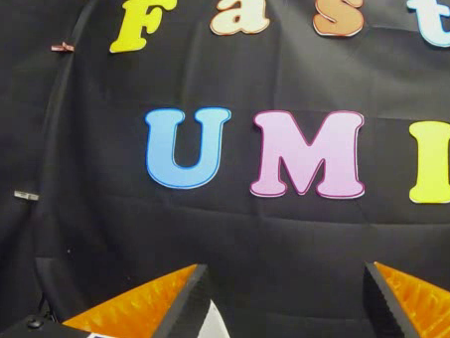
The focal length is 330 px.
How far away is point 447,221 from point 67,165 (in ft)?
4.393

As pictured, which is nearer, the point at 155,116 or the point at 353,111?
the point at 353,111

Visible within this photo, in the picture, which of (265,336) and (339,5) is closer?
(265,336)

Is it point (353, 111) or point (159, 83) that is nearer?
point (353, 111)

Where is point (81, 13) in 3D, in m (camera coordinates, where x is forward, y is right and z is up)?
(1.280, -0.731, 0.801)

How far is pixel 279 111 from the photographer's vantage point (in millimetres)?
998

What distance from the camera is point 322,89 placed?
3.252 feet

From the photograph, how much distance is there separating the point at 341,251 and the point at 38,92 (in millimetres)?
1272

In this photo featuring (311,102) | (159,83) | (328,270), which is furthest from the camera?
(159,83)

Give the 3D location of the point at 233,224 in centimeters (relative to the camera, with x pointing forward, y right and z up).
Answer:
(97.4, 2.0, -19.1)

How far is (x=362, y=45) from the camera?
3.291ft

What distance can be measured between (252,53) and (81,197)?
84.7 cm

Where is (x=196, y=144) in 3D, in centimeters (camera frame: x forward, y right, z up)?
(104.3, -9.4, 8.8)

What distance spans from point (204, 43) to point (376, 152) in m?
0.753

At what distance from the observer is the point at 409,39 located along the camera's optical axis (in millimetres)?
973

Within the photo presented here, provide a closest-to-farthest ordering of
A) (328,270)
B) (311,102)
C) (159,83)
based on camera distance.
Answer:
1. (328,270)
2. (311,102)
3. (159,83)

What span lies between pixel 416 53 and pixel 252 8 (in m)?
0.659

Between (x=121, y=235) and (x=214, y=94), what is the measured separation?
629 millimetres

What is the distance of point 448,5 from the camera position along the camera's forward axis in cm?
96.9

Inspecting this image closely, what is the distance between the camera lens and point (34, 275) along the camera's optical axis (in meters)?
1.082

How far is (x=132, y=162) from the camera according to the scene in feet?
3.558

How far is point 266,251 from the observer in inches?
37.03

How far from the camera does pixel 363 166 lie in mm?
915
